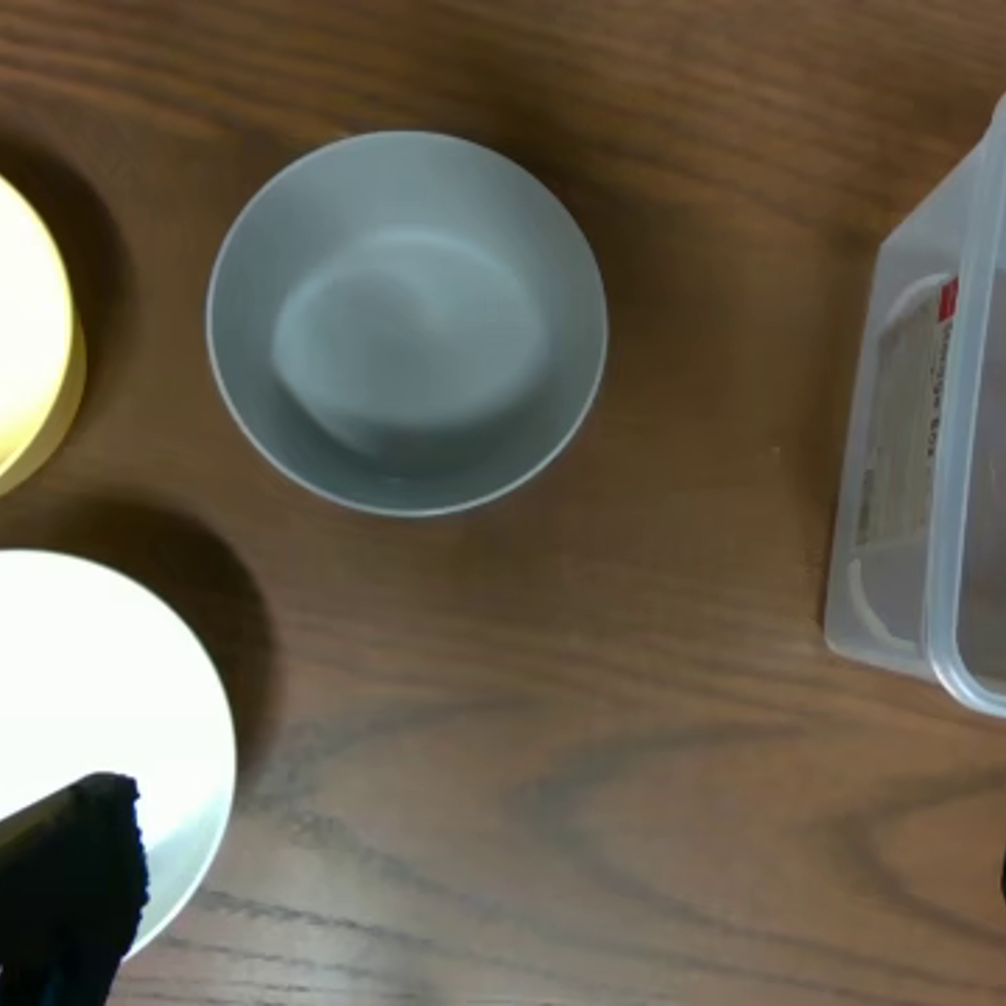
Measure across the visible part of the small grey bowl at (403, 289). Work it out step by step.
Physical size: about 12.1 cm
Edges: (208, 324), (604, 324)
Size in pixels = 604 - 208 = 396 px
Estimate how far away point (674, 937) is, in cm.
30.9
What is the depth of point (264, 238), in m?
0.284
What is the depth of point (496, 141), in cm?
33.4
